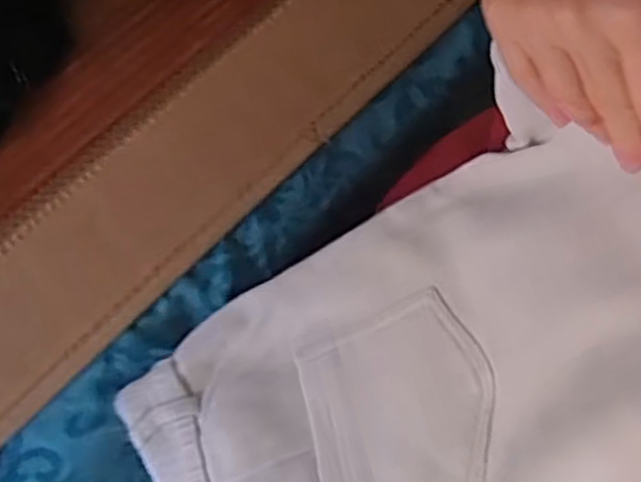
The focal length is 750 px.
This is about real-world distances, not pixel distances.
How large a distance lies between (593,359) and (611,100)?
0.11 metres

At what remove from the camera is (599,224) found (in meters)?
0.34

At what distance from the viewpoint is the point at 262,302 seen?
0.51 metres

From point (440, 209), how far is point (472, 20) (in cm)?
21.9

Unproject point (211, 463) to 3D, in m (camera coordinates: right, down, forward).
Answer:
(-0.065, 0.131, 0.496)

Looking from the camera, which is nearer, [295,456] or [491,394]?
[491,394]

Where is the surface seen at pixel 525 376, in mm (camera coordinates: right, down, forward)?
(100, 63, 376)

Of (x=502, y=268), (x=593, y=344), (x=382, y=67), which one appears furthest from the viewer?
(x=382, y=67)

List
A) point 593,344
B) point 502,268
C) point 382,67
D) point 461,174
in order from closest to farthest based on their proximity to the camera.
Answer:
point 593,344 < point 502,268 < point 461,174 < point 382,67

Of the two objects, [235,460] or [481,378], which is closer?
[481,378]

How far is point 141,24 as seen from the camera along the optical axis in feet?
2.03

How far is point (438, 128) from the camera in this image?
1.967 feet

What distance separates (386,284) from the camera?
18.36 inches

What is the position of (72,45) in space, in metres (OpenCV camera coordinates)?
(-0.207, -0.165, 0.623)

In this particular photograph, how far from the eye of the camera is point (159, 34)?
0.61 metres

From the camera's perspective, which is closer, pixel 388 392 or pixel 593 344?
pixel 593 344

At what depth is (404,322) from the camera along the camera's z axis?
457mm

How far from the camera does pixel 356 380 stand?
470mm

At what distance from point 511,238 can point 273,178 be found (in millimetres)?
222

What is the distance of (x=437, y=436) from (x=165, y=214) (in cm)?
25.0

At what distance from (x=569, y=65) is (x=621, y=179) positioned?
0.07 m

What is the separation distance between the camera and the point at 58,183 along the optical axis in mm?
580

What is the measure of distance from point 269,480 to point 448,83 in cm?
32.2
